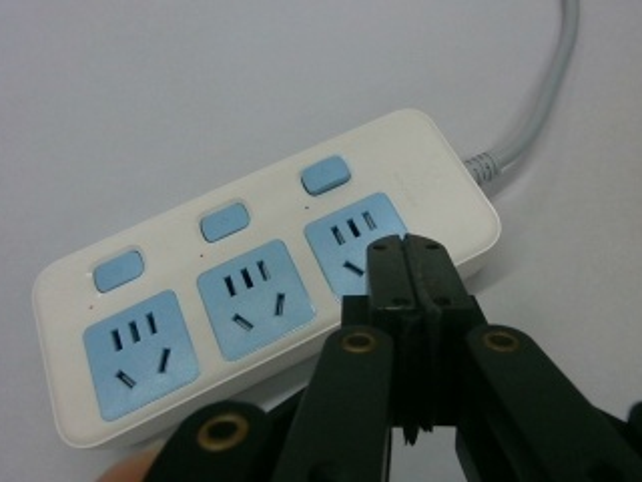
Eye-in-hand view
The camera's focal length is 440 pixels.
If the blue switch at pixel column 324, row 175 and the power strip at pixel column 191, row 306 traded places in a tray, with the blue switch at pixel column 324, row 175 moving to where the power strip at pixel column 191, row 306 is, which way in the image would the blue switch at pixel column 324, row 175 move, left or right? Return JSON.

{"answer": "left"}

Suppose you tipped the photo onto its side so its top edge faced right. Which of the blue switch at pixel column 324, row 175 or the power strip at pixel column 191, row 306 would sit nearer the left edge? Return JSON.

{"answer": "the power strip"}

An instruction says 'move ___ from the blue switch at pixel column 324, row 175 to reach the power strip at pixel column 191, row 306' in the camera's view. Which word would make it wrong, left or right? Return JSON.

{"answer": "right"}

